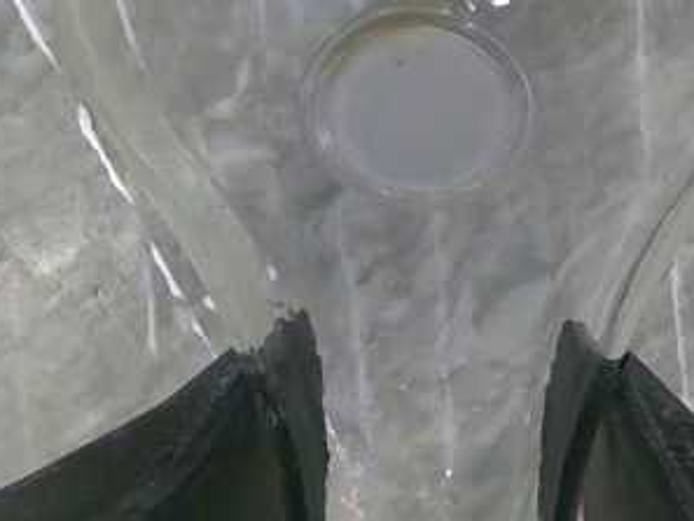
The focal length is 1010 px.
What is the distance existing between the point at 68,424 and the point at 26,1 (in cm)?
11.3

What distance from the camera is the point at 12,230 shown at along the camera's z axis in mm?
281

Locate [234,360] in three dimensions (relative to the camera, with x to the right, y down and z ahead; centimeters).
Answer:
(-1.3, 1.2, 12.6)

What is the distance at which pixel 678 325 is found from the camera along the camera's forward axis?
1.018ft

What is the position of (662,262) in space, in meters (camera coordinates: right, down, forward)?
(0.100, 0.001, 0.307)

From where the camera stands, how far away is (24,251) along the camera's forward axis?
0.926 feet

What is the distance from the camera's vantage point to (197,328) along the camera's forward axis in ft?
0.949

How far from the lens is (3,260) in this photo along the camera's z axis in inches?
11.09

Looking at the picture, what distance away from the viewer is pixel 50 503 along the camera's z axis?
0.086m

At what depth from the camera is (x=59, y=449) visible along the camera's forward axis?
0.287 m

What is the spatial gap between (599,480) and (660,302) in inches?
7.92

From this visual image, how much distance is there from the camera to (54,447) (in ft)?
0.942

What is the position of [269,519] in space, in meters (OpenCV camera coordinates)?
(-0.009, 0.031, 0.124)

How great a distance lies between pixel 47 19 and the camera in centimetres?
27.8
